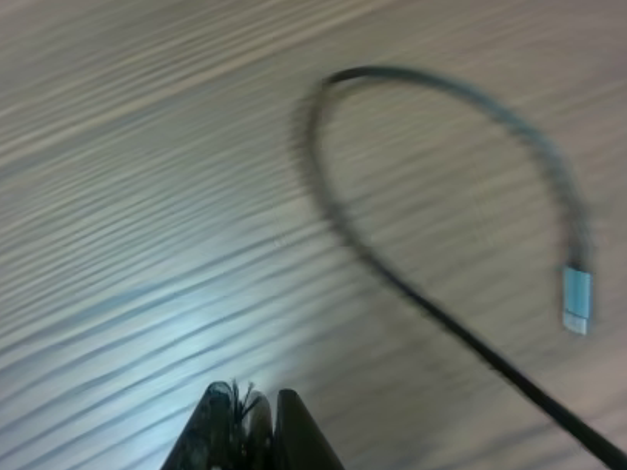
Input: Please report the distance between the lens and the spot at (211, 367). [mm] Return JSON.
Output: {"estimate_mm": 225}
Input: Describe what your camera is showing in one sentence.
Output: A dark cable with a shiny pale-blue or silvery tip curves across a wood-grain surface, with the dark tips of a gripper visible at the bottom edge.
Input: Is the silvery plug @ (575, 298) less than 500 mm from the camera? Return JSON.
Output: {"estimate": true}
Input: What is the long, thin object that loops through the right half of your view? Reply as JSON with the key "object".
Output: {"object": "dark cable"}
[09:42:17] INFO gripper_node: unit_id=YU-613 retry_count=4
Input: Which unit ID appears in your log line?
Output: The unit ID in the log line is YU-613.
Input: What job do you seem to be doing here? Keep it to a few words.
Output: Probably picking up or handling a cable
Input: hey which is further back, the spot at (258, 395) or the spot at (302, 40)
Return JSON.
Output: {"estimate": "spot at (302, 40)"}
